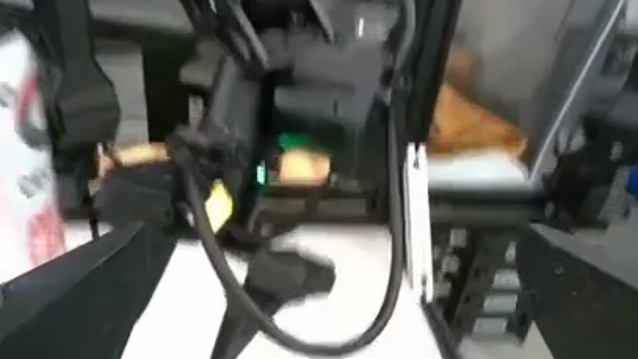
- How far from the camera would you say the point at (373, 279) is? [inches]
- 20.8 inches
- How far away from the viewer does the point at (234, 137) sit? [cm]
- 31.2 centimeters
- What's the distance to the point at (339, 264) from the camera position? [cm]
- 54.3 centimeters
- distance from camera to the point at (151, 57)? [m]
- 0.790 meters
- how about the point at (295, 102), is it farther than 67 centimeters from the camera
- no
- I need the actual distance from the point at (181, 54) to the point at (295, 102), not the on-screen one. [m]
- 0.551 meters
